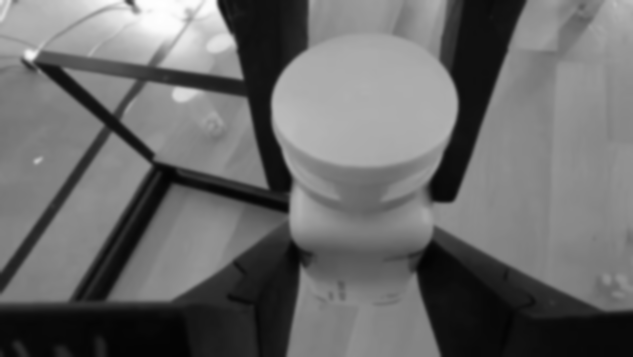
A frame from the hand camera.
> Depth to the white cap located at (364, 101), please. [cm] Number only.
6.7
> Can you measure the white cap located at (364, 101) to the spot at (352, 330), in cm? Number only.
26.8
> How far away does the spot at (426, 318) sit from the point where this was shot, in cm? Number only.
28.6
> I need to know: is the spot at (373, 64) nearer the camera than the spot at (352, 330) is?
yes
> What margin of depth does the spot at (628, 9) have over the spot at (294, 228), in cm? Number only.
32.3
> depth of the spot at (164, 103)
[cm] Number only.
170.9
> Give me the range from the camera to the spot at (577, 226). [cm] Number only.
29.7
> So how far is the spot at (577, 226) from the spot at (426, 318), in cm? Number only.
15.7
